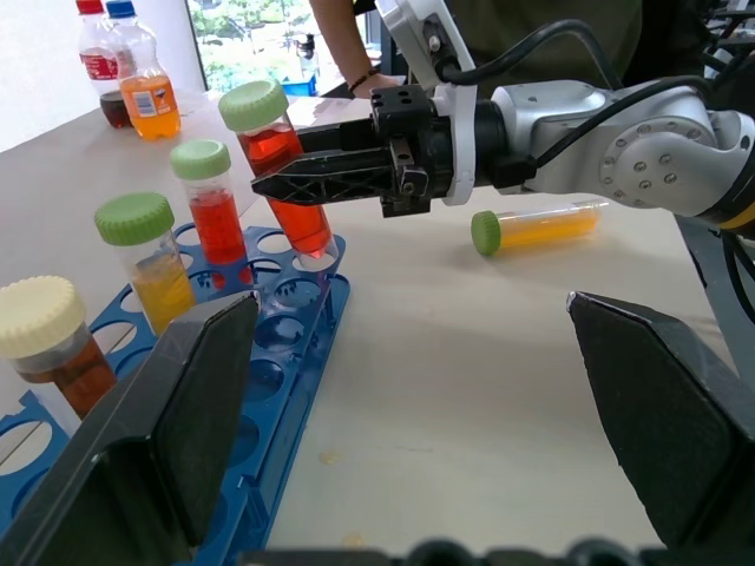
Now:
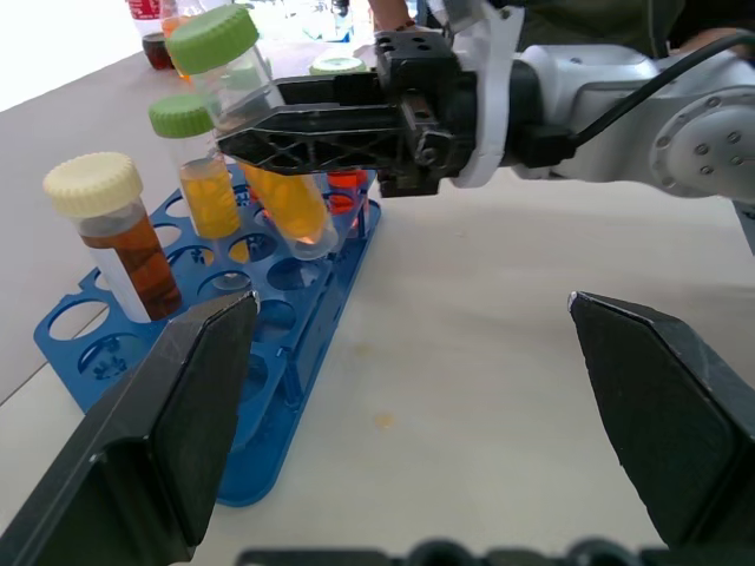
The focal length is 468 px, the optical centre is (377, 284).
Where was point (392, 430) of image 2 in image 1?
[355, 510]
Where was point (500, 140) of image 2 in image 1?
moved
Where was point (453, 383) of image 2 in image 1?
[414, 455]
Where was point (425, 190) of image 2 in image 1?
moved
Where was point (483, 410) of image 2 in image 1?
[444, 482]
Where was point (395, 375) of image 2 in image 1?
[357, 449]
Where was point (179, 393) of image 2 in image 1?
on the gripper
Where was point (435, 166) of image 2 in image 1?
moved
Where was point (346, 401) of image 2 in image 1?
[308, 480]
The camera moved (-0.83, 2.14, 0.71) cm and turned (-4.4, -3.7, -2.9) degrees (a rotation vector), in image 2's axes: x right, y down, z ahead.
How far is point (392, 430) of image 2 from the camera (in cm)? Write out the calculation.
In image 1: (355, 510)
Lens distortion: small
Corrected for the turn = (355, 510) rotated by (4.4, 3.7, 2.9) degrees = (375, 466)
Shift in y = 466 − 430 = 36 px
Pixels from centre = 466 − 284 = 182 px
Depth = (focal length × move down − pixels from centre × move ahead) ÷ shift = (468 × 2.14 − 182 × 0.71) ÷ 36 = (1001.52 − 129.22) ÷ 36 = 872.3 ÷ 36 = 24.2 cm
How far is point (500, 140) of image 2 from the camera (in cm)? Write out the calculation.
In image 1: it moved, so can't triangulate
Estimated depth ≈ 19.1 cm
